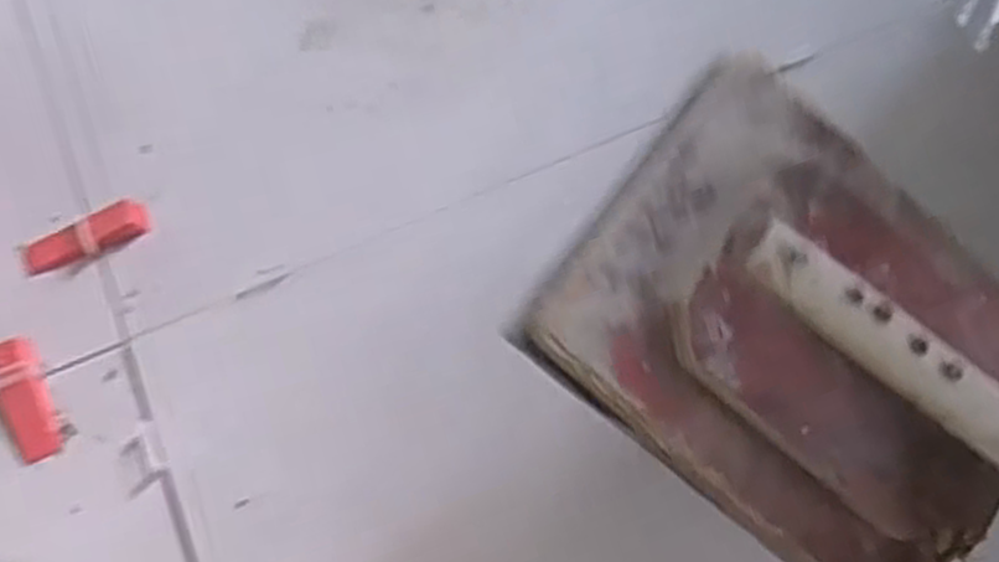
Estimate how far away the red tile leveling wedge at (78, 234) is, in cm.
60.0
